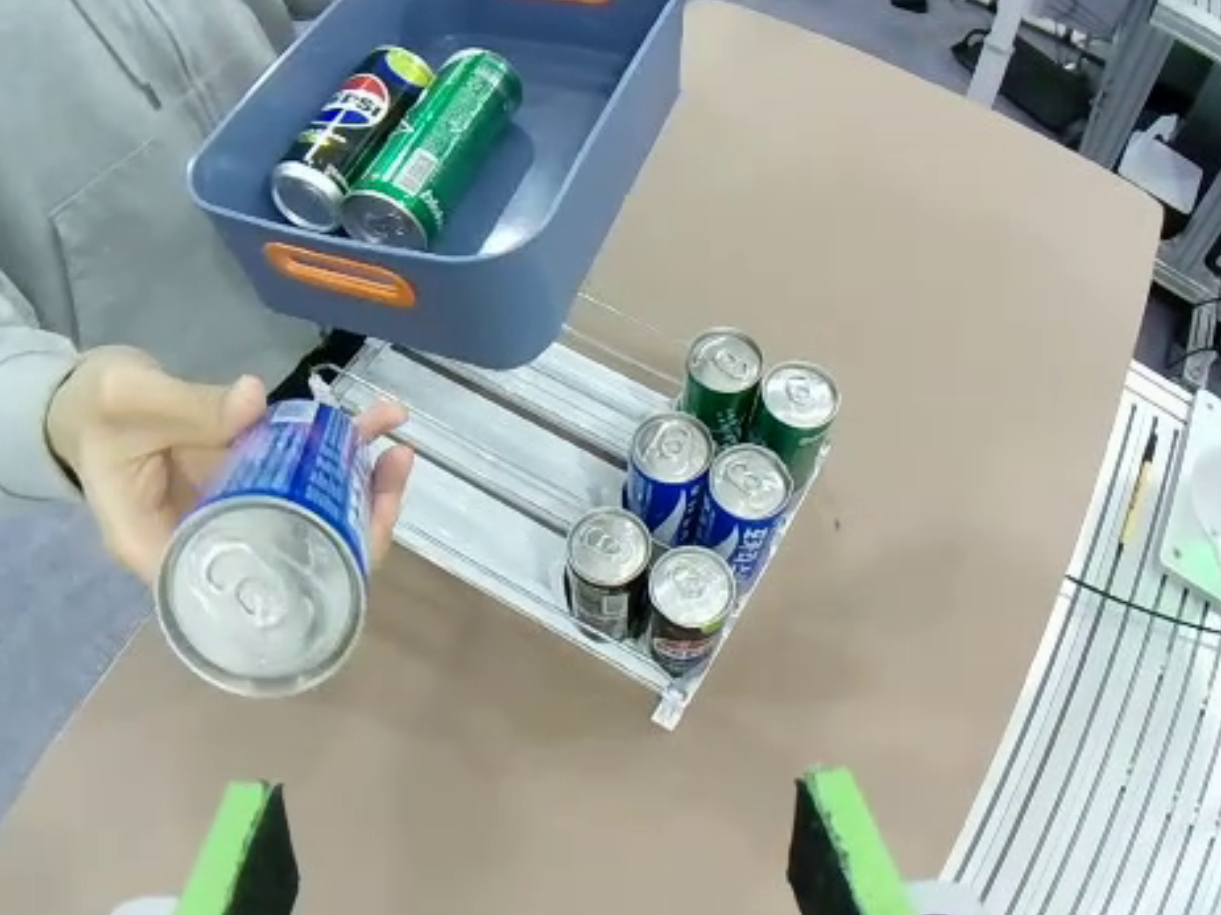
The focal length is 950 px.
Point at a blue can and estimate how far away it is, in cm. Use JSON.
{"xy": [747, 491], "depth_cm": 56.3}
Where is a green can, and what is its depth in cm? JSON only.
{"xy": [420, 175], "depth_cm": 49.2}
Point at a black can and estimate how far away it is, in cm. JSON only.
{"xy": [315, 175], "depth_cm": 49.3}
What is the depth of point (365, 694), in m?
0.660
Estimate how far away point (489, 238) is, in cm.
53.4
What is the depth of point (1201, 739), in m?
0.737
